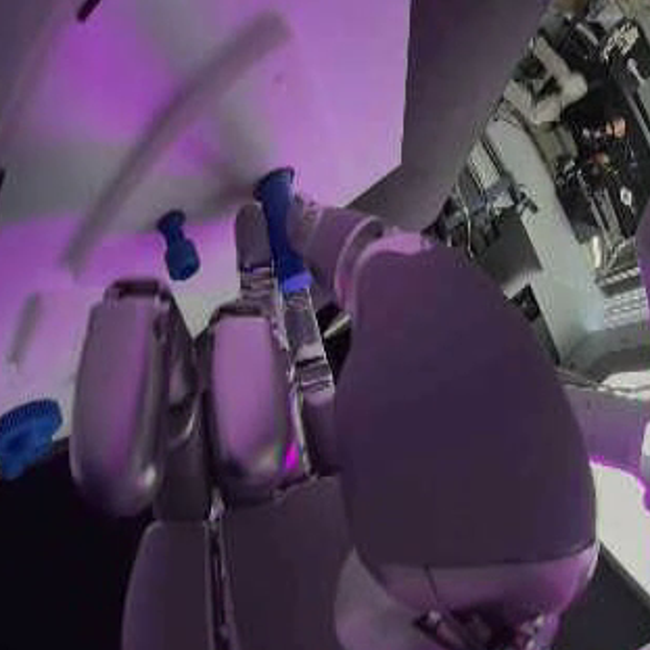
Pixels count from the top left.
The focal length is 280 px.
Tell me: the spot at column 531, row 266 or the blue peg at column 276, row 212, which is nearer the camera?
The blue peg at column 276, row 212
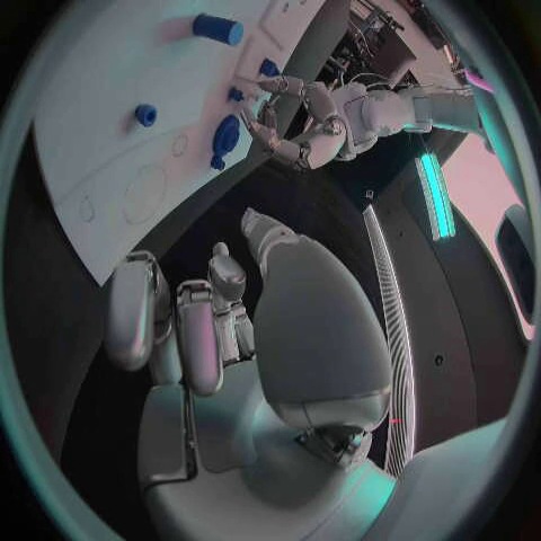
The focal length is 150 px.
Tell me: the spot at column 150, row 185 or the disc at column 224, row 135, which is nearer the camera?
The spot at column 150, row 185
